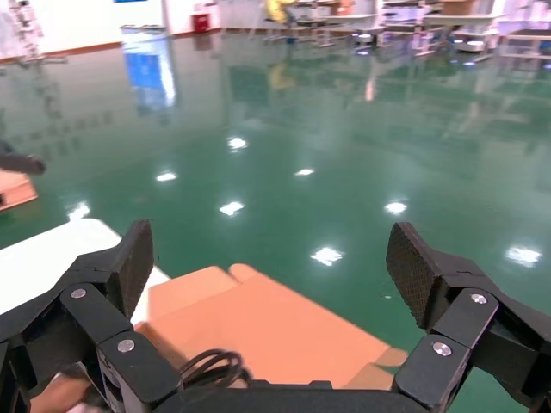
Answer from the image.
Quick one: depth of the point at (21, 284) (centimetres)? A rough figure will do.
approx. 59 cm
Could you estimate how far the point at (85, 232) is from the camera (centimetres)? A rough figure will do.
approx. 72 cm
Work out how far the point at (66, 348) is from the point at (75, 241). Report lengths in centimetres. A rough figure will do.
approx. 69 cm
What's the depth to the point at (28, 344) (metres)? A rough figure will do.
approx. 0.08 m
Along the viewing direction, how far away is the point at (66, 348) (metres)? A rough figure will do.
approx. 0.09 m
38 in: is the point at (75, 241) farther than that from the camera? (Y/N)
N
